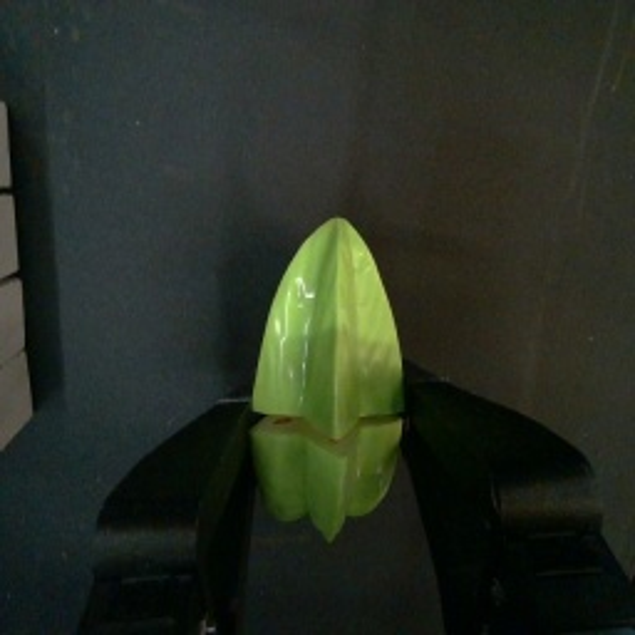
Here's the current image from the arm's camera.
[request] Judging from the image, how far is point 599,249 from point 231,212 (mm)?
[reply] 153
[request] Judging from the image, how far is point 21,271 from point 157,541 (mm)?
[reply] 112
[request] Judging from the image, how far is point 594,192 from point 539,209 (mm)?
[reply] 24
